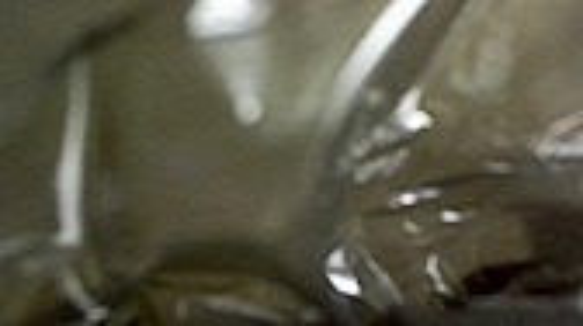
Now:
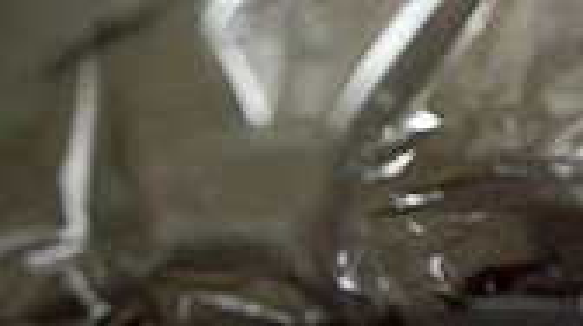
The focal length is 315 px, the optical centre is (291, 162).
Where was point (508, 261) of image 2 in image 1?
moved
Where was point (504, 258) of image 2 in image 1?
moved
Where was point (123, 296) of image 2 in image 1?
moved
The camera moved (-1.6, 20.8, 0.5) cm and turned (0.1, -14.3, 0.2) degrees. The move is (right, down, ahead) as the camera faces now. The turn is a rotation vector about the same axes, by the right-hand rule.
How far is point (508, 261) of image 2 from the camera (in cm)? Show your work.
Same point in image 1: it moved, so can't triangulate
Estimated depth ≈ 11.2 cm
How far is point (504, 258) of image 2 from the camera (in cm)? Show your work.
Same point in image 1: it moved, so can't triangulate
Estimated depth ≈ 11.3 cm
